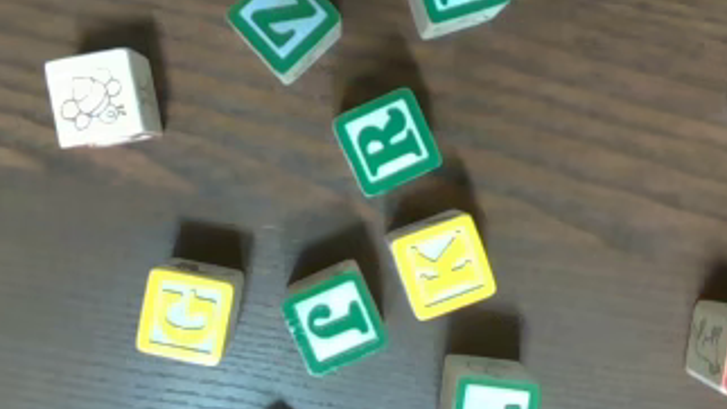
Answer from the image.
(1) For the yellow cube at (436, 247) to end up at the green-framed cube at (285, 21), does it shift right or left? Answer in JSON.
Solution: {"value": "left"}
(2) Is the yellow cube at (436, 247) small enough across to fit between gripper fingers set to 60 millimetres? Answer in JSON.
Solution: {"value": true}
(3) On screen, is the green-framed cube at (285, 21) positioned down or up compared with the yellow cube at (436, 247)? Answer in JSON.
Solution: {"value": "up"}
